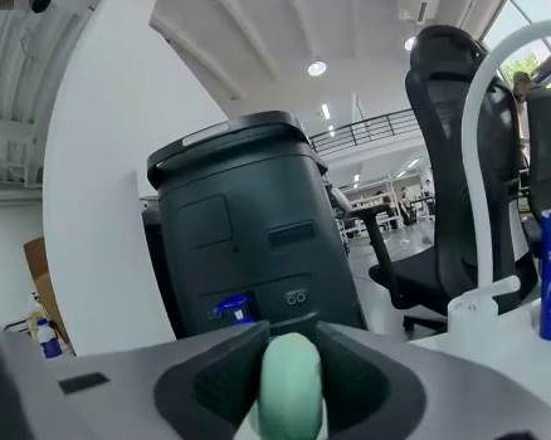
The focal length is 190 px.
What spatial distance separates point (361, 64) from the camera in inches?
168.88

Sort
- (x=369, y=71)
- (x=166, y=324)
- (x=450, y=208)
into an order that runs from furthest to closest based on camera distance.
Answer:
(x=369, y=71)
(x=166, y=324)
(x=450, y=208)

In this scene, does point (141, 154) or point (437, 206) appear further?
point (141, 154)

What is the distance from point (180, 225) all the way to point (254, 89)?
6.440 metres

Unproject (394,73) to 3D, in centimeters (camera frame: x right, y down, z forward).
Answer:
(341.2, -444.5, 425.3)

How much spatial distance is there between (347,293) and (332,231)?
18.0 centimetres

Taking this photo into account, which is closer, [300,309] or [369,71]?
[300,309]

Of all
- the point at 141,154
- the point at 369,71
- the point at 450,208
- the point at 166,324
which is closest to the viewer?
the point at 450,208

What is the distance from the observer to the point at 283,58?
4.383 meters

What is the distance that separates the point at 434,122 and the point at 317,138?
648.0 centimetres

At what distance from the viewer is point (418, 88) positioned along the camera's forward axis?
0.313 m

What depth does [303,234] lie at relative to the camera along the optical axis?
486 millimetres

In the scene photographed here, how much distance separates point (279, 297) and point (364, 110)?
684.8cm

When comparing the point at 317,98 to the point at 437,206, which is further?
the point at 317,98

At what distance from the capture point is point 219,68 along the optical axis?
435.8cm

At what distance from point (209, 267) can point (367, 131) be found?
6554mm

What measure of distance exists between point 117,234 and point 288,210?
1.495 ft

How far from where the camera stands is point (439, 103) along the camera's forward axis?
0.306 metres

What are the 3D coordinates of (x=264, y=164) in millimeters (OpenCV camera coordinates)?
(-30, -153, 510)

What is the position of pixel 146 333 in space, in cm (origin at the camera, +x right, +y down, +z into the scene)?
(-34.7, 29.4, 40.7)

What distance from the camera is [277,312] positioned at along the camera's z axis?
469 millimetres

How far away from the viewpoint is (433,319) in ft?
2.315

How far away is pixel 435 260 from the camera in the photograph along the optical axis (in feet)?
1.317
